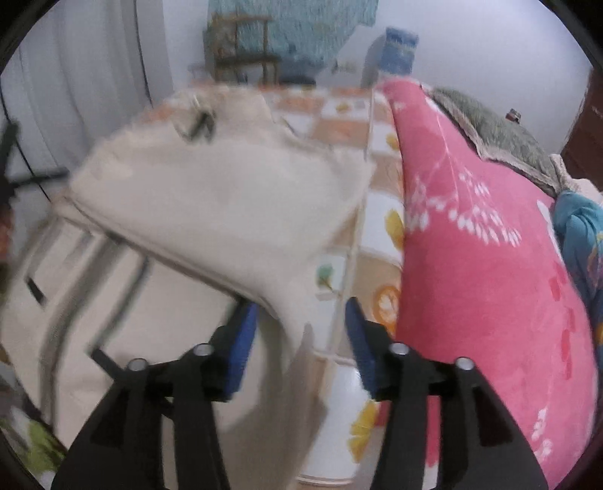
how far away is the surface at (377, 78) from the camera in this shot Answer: around 1313 mm
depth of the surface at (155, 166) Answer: around 260 mm
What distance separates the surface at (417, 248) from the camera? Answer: around 214 mm
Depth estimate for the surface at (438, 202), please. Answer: around 230 mm
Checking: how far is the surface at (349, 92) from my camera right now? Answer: around 438 mm
